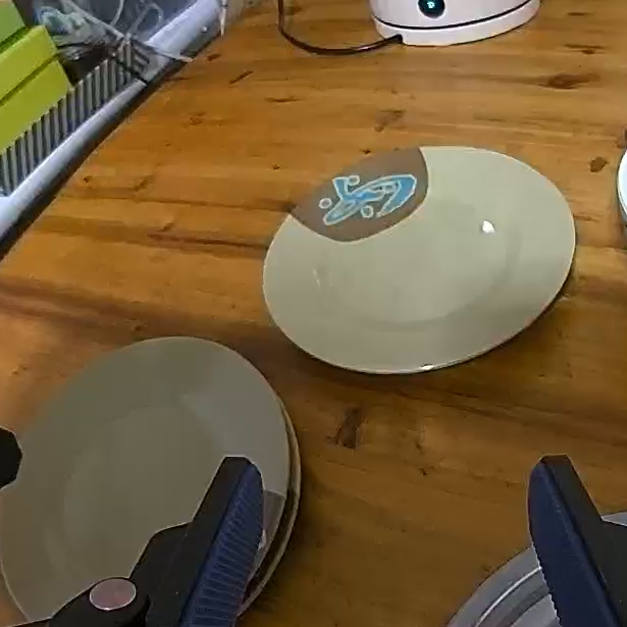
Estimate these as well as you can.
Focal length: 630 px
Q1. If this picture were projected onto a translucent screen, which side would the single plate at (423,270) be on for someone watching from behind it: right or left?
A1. Left

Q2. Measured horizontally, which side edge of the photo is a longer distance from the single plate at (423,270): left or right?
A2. Left

